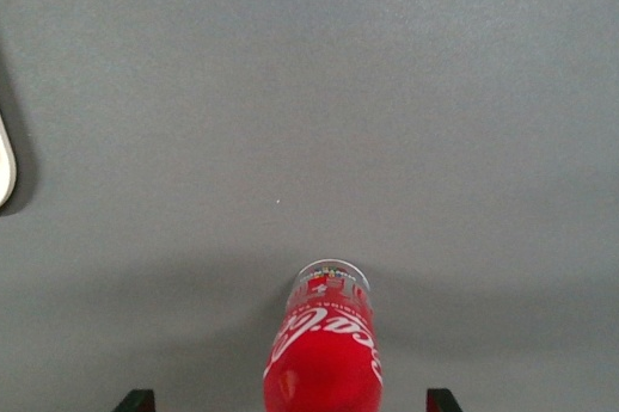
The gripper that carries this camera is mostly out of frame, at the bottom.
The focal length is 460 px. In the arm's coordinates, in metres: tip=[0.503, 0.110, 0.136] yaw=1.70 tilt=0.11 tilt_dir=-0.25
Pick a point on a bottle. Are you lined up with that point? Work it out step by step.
Bottle: pixel (324, 364)
Going straight down, the gripper lands at: (288, 386)
Offset right in the image ≈ 0.013 m
Offset up in the image ≈ 0.004 m
Image right, in the arm's axes = (cos(yaw), sin(yaw)) = (cos(1.70), sin(1.70)) = (-0.129, 0.992)
Image up, in the arm's axes = (-sin(yaw), cos(yaw)) = (-0.992, -0.129)
Move = offset right * image right + offset up * image up = 0.013 * (-0.129, 0.992) + 0.004 * (-0.992, -0.129) = (-0.006, 0.012) m
Goal = tip + move = (0.503, 0.110) + (-0.006, 0.012) = (0.497, 0.122) m
Length of the move = sqrt((-0.006)^2 + 0.012^2) = 0.013 m
Lined up (within 0.02 m)? 0.013 < 0.02, so yes
